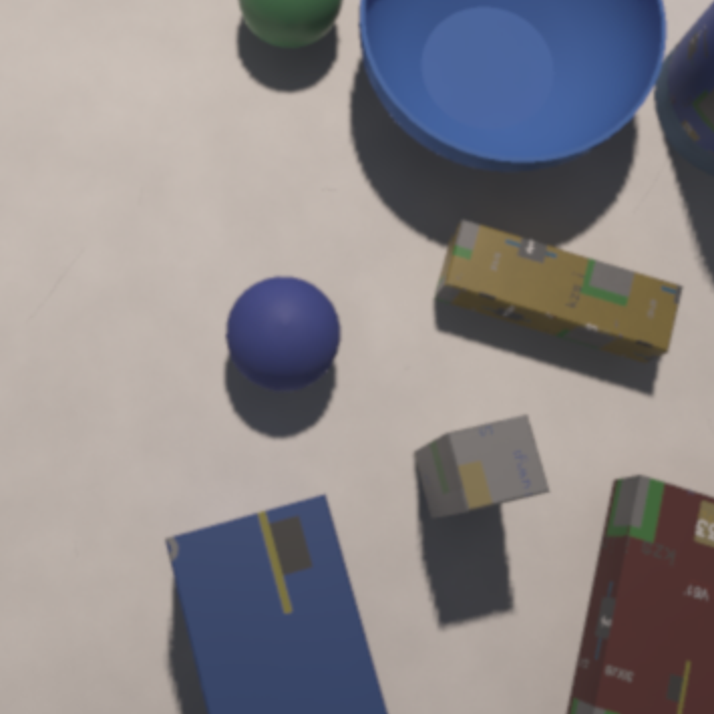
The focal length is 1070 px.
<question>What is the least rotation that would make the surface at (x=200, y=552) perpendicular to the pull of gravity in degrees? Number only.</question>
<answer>0</answer>
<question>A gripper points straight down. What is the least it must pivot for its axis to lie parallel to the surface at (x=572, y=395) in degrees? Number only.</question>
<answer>90</answer>
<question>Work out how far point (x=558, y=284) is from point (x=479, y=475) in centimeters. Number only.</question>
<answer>9.5</answer>
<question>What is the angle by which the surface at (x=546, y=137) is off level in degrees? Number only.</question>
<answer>39</answer>
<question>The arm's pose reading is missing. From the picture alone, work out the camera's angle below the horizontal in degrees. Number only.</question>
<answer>78</answer>
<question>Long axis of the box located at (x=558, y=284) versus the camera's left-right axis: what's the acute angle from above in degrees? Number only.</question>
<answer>16</answer>
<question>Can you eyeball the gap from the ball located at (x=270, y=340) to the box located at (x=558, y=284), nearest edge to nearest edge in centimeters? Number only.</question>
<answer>4.2</answer>
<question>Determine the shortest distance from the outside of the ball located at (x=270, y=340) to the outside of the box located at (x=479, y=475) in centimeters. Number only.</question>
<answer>4.4</answer>
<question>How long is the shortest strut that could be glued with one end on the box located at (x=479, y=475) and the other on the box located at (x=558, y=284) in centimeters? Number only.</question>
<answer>4.6</answer>
